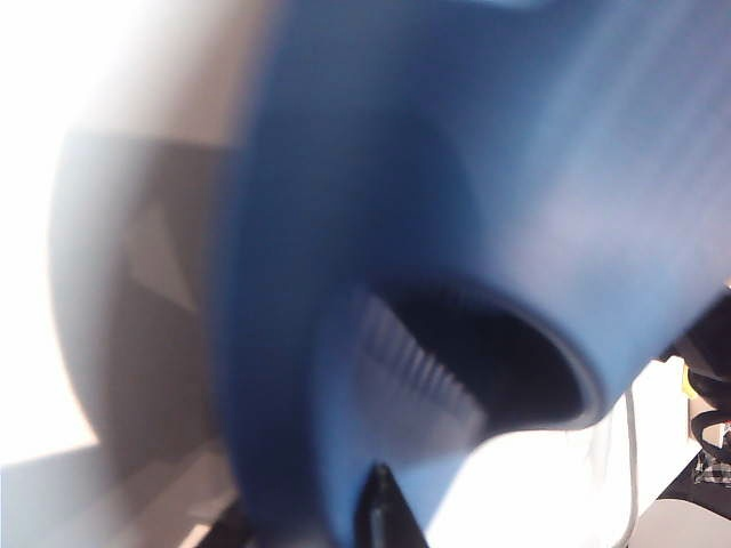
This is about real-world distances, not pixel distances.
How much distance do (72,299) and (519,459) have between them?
0.218m

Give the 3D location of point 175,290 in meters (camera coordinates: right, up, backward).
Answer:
(-0.040, -0.003, -0.103)

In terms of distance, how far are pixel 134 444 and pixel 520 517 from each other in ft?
0.709

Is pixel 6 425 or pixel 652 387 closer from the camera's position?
pixel 6 425

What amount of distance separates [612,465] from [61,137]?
437 mm

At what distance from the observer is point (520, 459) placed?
9.86 inches

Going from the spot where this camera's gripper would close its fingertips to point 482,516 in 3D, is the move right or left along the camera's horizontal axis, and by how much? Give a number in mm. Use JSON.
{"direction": "right", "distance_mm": 54}

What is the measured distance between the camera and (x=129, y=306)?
0.315 feet

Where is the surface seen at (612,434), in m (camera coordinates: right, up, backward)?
(0.181, -0.122, -0.398)

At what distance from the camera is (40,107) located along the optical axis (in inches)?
3.18

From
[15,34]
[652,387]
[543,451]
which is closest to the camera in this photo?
[15,34]

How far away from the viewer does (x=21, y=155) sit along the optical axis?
79 millimetres

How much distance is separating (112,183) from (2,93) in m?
0.021

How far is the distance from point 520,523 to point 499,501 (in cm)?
3.7

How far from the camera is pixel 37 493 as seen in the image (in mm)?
86

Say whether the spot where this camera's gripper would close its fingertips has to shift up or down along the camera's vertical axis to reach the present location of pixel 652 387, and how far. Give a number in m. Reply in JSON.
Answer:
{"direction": "down", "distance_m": 0.071}

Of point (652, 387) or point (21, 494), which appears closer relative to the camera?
point (21, 494)

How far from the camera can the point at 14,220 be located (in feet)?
0.262

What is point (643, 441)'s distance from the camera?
49.7cm

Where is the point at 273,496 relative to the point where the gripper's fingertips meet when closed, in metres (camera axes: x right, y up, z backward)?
(-0.008, 0.000, 0.005)

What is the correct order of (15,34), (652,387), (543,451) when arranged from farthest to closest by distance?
(652,387) > (543,451) > (15,34)

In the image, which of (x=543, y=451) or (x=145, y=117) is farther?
(x=543, y=451)

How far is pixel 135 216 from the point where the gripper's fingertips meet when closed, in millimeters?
60

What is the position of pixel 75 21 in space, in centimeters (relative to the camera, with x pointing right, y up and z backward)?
(-4.8, 4.1, -8.3)

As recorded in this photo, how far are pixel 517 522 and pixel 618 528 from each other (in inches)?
10.01

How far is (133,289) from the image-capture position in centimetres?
9.6

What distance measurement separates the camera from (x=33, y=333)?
84mm
